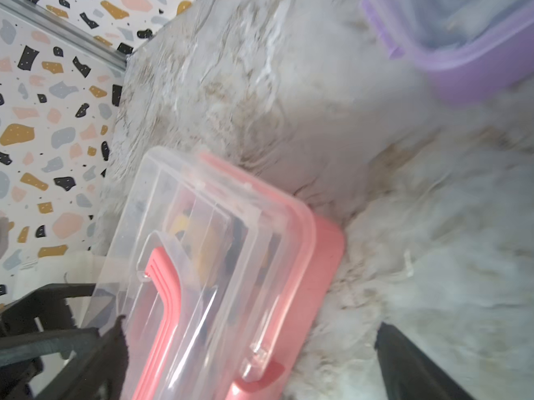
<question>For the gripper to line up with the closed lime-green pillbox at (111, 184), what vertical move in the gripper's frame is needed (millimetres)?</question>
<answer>Not in frame</answer>
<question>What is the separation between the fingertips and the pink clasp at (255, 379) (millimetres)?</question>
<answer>99 millimetres</answer>
